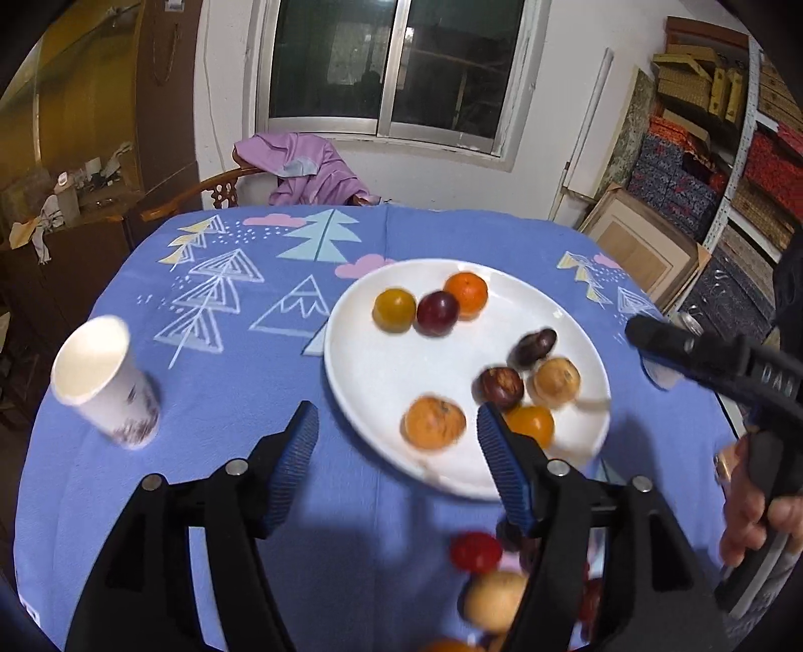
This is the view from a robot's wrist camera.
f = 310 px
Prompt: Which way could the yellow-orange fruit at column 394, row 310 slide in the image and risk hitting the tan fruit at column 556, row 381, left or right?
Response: right

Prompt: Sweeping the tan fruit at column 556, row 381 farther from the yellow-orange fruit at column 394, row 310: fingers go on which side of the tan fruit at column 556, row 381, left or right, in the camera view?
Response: left

